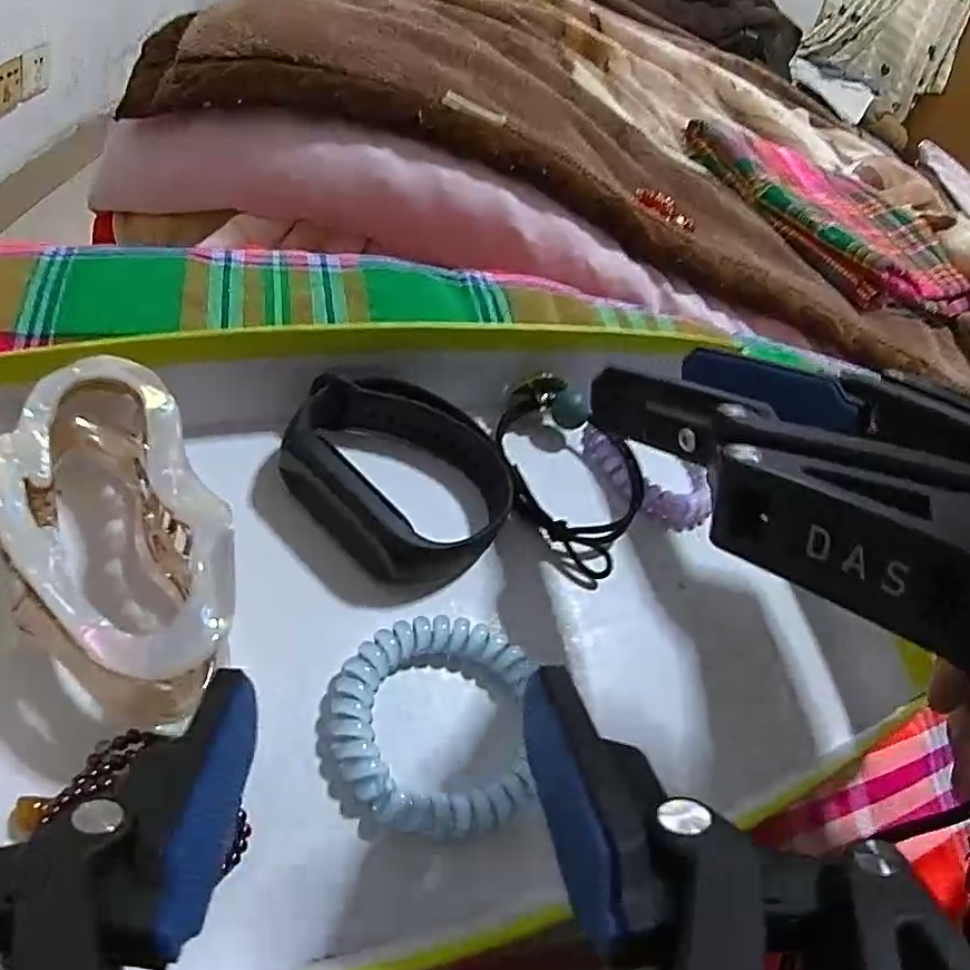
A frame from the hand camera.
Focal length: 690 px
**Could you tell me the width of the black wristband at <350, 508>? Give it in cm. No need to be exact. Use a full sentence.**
In reality, the black wristband at <350, 508> is 7 centimeters wide.

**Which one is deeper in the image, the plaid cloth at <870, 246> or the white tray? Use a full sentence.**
Of the white tray and the plaid cloth at <870, 246>, the one sitting further away is the plaid cloth.

